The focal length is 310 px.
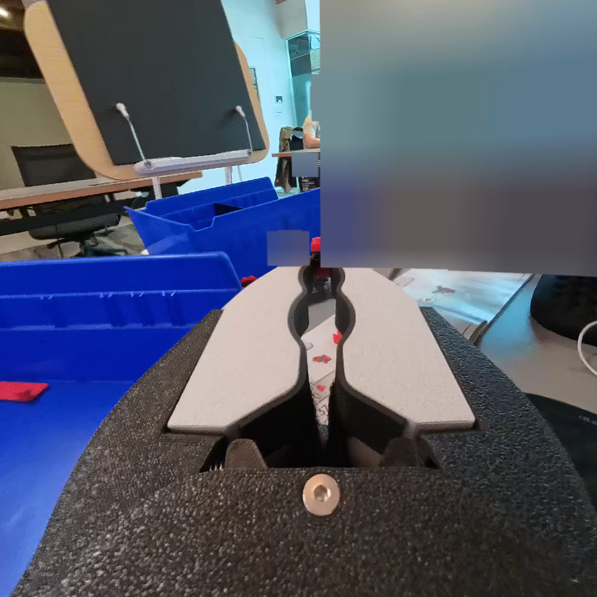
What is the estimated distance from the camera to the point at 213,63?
0.557 meters

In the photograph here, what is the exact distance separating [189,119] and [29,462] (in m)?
0.522

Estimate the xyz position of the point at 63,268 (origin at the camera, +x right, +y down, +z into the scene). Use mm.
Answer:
(-159, -22, 226)

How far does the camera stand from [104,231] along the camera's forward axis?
3.131 meters

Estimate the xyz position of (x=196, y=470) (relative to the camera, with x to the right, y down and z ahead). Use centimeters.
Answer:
(-1.8, 3.1, 6.1)

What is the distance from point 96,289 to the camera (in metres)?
0.229

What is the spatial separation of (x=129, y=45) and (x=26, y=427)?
0.539 metres

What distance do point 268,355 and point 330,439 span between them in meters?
0.141

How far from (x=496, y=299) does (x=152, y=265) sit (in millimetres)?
324

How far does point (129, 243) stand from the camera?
3.491 meters

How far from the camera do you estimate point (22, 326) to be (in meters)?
0.256

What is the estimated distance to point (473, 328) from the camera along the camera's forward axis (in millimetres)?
275

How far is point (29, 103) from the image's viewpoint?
4.747m

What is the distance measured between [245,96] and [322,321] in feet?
1.712

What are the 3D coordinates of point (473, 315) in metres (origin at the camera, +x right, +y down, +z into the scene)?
(0.174, 0.016, 0.295)

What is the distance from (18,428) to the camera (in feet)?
0.778

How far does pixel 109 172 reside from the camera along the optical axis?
0.473 m

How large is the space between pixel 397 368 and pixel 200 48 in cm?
68.5
